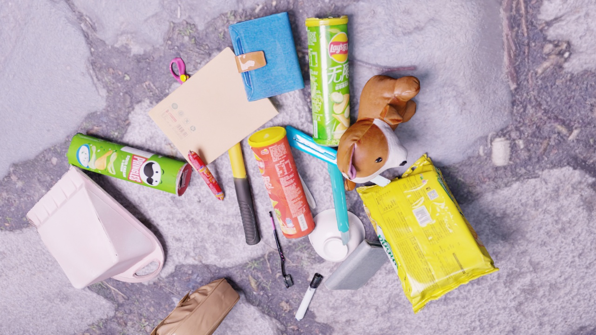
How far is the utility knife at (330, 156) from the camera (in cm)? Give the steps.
Edge pixels: (287, 134), (388, 184)
Real size across the line of sight ~ 20.9 cm
Apparent size = sqrt((388 - 287)**2 + (184 - 134)**2) = 113 px
Focal length ~ 430 px
Depth = focal length * real size / apparent size = 430 * 20.9 / 113 = 79.5 cm
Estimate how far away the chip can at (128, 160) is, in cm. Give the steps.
Edge pixels: (69, 147), (189, 180)
Real size across the line of sight ~ 25.1 cm
Apparent size = sqrt((189 - 69)**2 + (180 - 147)**2) = 124 px
Depth = focal length * real size / apparent size = 430 * 25.1 / 124 = 87.0 cm
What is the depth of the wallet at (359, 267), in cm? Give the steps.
Edge pixels: (378, 241), (331, 289)
Real size across the line of sight ~ 13.7 cm
Apparent size = sqrt((378 - 331)**2 + (289 - 241)**2) = 67 px
Depth = focal length * real size / apparent size = 430 * 13.7 / 67 = 87.9 cm
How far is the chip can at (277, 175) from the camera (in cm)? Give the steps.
Edge pixels: (264, 128), (304, 236)
Real size across the line of sight ~ 21.9 cm
Apparent size = sqrt((304 - 264)**2 + (236 - 128)**2) = 115 px
Depth = focal length * real size / apparent size = 430 * 21.9 / 115 = 81.9 cm
